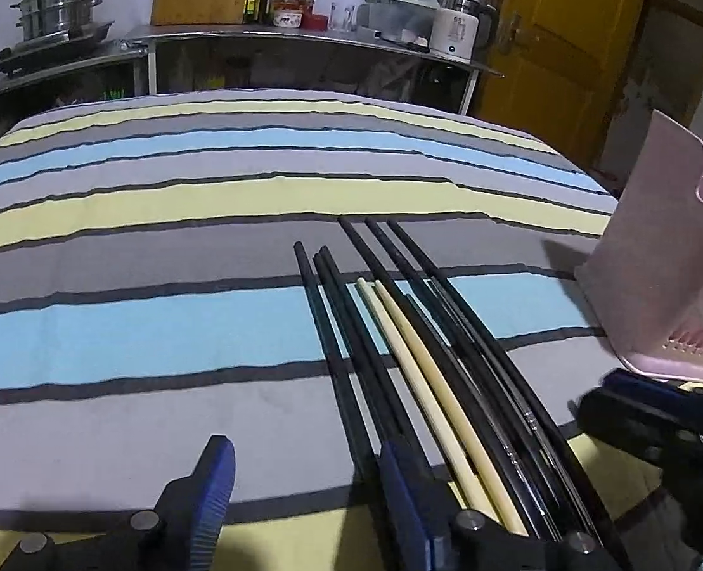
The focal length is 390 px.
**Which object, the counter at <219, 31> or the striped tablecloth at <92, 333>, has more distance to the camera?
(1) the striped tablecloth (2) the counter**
2

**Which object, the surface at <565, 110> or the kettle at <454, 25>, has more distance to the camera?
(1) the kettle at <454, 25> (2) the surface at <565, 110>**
2

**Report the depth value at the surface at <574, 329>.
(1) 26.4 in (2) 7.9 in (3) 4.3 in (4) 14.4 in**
2

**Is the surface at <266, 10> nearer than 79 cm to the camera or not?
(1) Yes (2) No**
2

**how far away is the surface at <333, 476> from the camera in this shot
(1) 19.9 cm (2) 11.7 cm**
2

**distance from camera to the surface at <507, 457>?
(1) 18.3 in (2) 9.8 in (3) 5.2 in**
3

